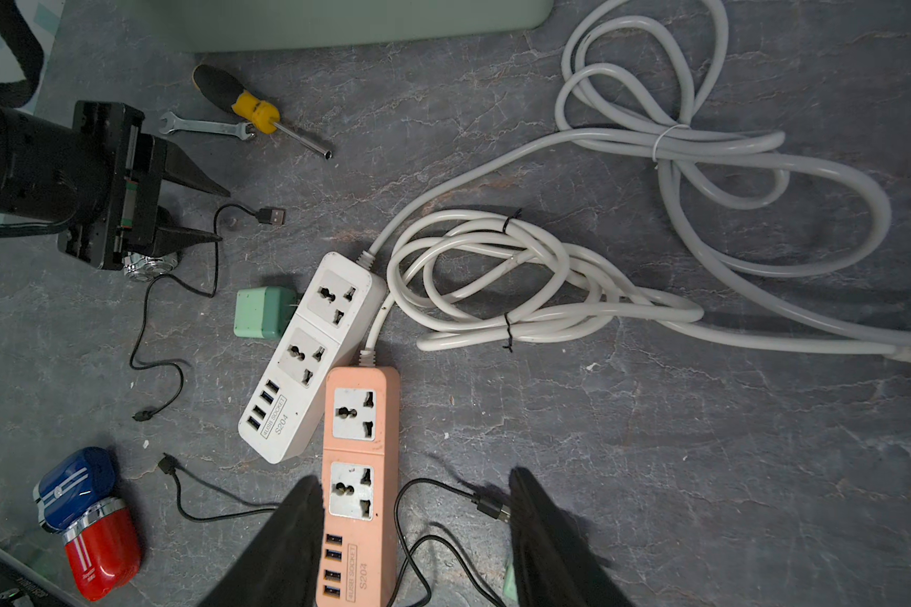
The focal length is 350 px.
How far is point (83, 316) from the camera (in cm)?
40.1
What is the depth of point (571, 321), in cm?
21.6
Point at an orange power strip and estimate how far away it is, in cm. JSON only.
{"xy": [360, 436], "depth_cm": 25.4}
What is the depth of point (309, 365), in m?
0.273
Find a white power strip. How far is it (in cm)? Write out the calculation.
Position in the image: (309, 349)
Opposite edges: (261, 455), (360, 266)
Span in pixels = √((360 - 261)² + (455 - 266)²) = 213 px
True span ≈ 15.8 cm
Depth = focal length × true span / span in pixels = 350 × 15.8 / 213 = 26.0 cm
